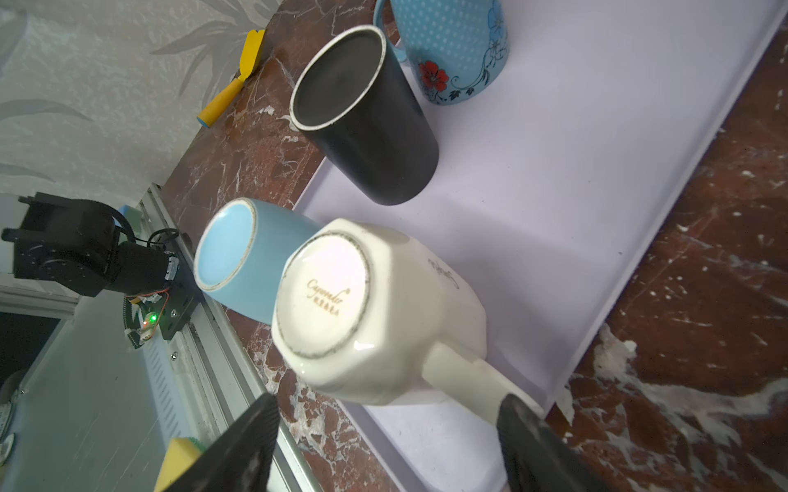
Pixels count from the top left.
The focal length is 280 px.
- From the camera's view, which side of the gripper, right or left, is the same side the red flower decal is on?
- Right.
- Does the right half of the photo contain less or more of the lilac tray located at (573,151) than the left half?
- More.
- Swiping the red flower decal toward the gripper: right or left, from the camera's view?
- Left.
